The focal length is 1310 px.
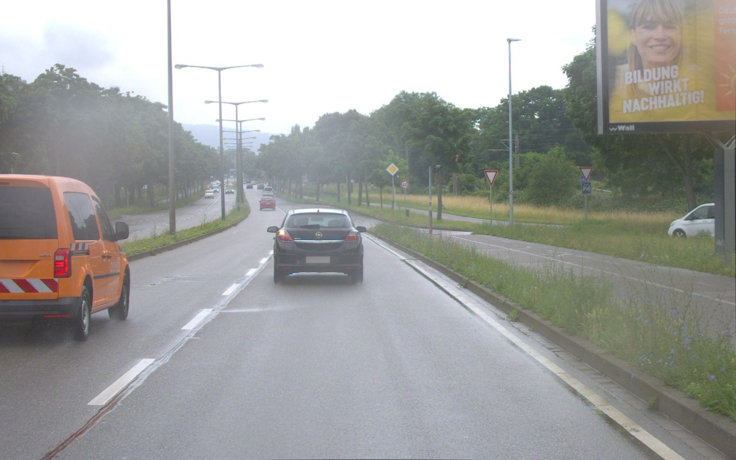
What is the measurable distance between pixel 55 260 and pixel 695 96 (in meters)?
16.2

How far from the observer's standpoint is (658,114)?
2553cm

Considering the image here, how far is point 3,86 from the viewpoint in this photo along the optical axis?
68034mm

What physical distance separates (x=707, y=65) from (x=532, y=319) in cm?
1074

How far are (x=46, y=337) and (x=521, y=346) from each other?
4739 mm

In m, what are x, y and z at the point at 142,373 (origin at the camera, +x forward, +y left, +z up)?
(11.44, 1.94, -1.28)

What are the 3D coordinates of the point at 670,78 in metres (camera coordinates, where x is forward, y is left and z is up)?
(25.54, -5.93, 2.83)

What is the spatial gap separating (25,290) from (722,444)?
714 centimetres

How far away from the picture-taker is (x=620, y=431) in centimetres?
889

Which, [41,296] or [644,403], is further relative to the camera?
[41,296]

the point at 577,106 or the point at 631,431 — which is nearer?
the point at 631,431

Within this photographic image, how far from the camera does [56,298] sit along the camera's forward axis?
12.8 metres

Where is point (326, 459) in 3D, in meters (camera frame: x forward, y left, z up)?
(7.82, 0.23, -1.38)

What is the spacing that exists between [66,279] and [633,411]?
597cm

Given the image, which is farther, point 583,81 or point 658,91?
point 583,81

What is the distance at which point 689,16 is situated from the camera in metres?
25.5

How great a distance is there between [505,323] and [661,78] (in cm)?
1093

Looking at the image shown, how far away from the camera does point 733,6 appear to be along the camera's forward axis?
1006 inches

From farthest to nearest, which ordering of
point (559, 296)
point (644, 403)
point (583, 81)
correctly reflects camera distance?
point (583, 81) → point (559, 296) → point (644, 403)

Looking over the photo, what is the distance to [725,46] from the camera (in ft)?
83.7

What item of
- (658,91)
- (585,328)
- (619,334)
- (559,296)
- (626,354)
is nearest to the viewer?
(626,354)

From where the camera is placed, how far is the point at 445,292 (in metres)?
21.5

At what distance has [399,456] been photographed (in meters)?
7.80
